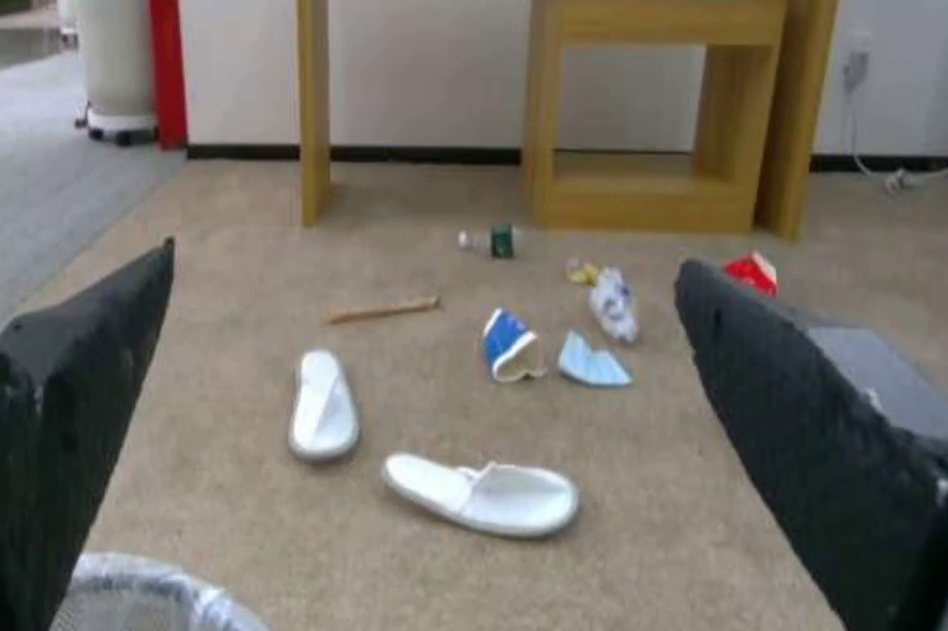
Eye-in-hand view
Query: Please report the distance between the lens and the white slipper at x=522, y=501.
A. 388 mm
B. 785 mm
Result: B. 785 mm
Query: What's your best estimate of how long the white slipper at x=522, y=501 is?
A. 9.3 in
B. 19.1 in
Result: A. 9.3 in
